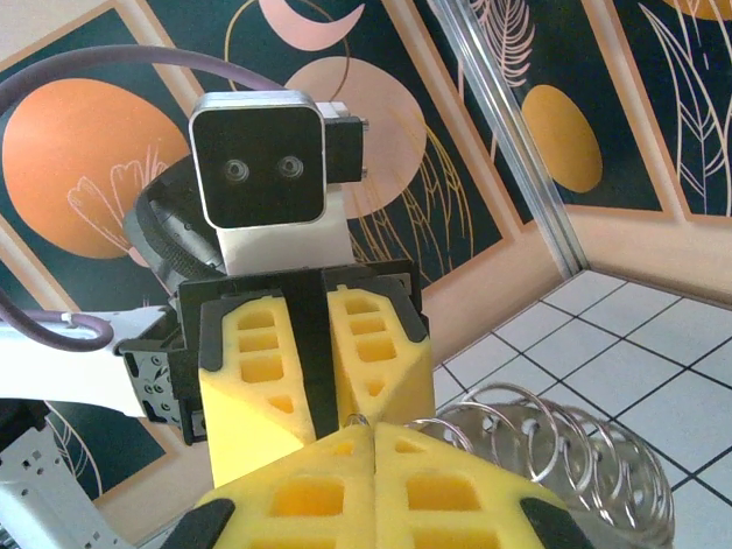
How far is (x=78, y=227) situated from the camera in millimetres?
697

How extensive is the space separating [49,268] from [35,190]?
118mm

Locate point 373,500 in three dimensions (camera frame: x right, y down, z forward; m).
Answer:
(0.001, 0.031, 0.063)

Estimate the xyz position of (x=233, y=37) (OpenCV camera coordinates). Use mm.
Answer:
(-198, -354, 688)

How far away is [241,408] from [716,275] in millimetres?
651

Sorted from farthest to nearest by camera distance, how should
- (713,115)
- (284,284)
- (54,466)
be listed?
(713,115), (54,466), (284,284)

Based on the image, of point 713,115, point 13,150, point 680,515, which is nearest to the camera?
point 680,515

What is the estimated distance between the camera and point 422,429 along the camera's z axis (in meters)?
0.121

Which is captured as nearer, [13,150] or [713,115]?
[713,115]

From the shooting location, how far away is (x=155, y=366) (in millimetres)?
263

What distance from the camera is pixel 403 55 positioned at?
0.738 m

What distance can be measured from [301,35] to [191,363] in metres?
0.668

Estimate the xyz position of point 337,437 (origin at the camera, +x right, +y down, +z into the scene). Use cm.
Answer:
(-0.5, 2.9, 8.2)

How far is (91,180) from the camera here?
0.688 meters

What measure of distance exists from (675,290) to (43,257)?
0.917m

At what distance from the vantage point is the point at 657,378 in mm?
509

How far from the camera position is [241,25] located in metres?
0.687

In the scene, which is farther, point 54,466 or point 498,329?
point 498,329

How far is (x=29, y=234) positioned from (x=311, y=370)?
0.713 metres

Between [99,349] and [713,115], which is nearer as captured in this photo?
[99,349]

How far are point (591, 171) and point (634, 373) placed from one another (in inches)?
11.96

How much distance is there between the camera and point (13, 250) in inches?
27.02

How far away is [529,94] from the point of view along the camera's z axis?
0.704m
